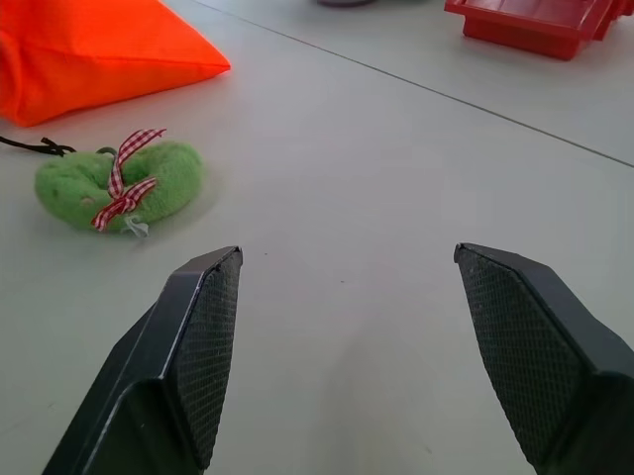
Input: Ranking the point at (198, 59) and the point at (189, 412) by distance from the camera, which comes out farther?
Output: the point at (198, 59)
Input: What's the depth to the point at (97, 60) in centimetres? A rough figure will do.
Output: 25 centimeters
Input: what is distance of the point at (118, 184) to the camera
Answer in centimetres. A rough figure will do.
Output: 18 centimeters
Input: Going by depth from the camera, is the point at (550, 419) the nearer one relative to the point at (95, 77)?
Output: yes
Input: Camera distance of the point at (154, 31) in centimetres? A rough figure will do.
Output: 28 centimeters
